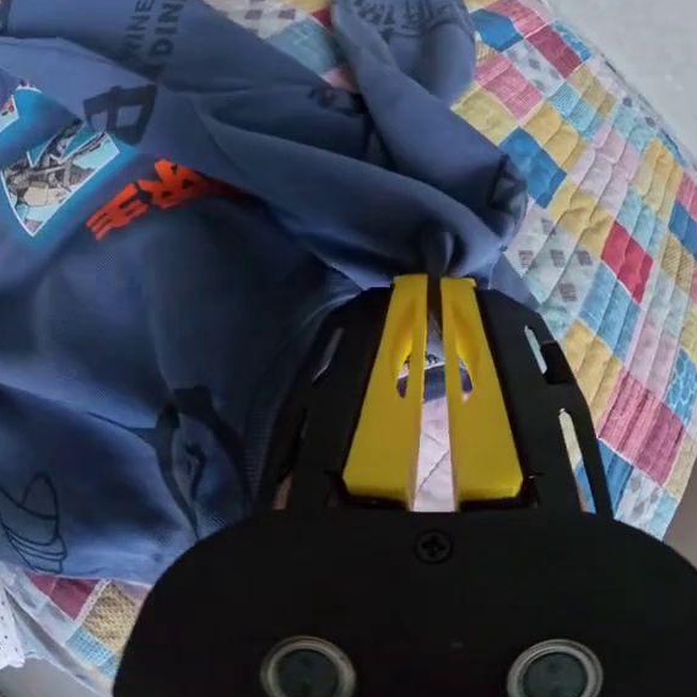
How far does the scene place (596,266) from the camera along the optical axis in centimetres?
23.0

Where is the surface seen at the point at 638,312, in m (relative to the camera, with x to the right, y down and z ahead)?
(0.255, -0.022, 0.232)

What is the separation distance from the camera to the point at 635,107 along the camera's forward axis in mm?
258

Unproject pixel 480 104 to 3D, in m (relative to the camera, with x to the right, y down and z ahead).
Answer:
(0.105, -0.207, 0.228)

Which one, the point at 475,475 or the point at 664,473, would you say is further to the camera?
the point at 664,473

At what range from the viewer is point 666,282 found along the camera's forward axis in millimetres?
240

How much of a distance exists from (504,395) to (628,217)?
1.057ft

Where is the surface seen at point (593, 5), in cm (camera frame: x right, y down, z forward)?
(29.5, -44.2, 21.4)

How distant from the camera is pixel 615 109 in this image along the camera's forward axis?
25.6 centimetres

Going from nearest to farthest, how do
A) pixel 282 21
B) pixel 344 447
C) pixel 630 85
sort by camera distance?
pixel 344 447, pixel 282 21, pixel 630 85

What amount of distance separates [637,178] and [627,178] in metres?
0.021

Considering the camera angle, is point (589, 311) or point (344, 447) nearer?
point (344, 447)

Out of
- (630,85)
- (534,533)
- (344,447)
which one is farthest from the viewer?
(630,85)

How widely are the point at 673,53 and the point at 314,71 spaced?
460 mm

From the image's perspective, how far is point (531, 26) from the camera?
0.240 meters

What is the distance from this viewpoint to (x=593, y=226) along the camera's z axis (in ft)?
0.772

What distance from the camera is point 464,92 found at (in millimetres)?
211

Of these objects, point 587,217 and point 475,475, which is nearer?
point 475,475

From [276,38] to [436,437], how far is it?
0.324 meters

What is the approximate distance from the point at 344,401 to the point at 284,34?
0.299m

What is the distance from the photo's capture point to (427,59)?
208mm

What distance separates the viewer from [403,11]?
21.9cm

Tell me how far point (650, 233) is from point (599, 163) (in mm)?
95
